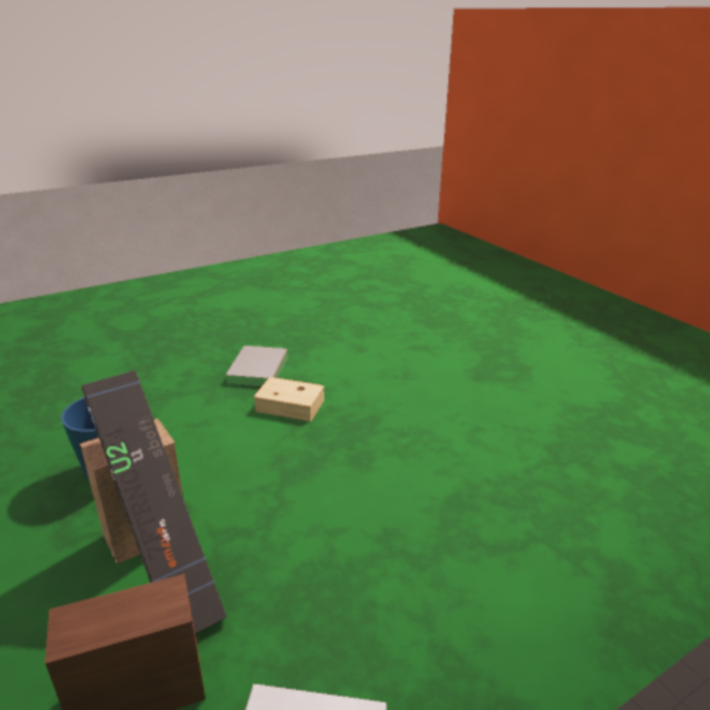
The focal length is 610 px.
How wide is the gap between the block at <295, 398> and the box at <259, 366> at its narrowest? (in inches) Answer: 0.4
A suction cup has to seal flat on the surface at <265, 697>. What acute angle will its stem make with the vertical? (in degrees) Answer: 0
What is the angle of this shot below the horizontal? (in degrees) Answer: 29
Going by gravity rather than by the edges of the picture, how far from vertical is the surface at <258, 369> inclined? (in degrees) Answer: 89
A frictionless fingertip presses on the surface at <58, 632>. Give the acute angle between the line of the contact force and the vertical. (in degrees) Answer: 0
